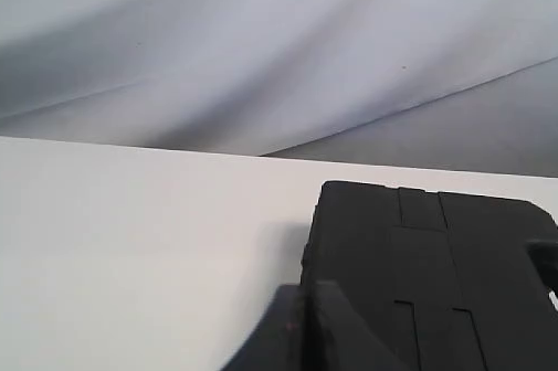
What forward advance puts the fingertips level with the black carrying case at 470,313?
8.3 in from the fingertips.
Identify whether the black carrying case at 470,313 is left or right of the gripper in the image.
That's right.
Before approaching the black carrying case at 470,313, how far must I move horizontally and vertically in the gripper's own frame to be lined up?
Move 4.3 in right and 4.9 in down.
